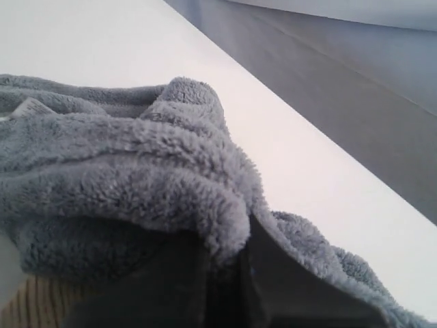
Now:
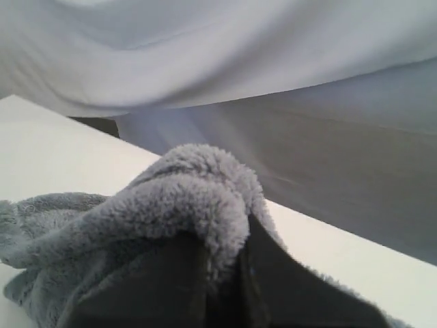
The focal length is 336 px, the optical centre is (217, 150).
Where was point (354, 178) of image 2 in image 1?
[357, 137]
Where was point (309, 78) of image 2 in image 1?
[366, 16]
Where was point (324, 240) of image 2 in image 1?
[349, 174]
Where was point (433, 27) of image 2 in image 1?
out of view
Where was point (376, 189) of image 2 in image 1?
[373, 155]
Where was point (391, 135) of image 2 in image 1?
[417, 108]
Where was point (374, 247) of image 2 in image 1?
[396, 198]
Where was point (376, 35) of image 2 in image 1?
out of view
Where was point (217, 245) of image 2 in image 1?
moved
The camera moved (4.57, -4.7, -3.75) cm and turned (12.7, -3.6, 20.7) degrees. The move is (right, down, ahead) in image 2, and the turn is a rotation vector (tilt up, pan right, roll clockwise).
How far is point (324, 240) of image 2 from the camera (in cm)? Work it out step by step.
Match in image 1: (349, 174)
Lens distortion: small
With the camera's turn undone = (349, 174) rotated by (-12.7, 3.6, -20.7) degrees = (391, 195)
Parallax in x = 391 − 324 = 67 px
Pixels from centre = 391 − 217 = 174 px
Depth = (focal length × move right − pixels from centre × move ahead) / parallax = (336 × 4.57 − 174 × (-3.75)) / 67 = (1535.52 − (-652.5)) / 67 = 2188.02 / 67 = 32.7 cm
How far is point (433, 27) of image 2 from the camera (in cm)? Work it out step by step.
Match in image 1: out of view, so can't triangulate
Depth by eye ≈ 54.7 cm
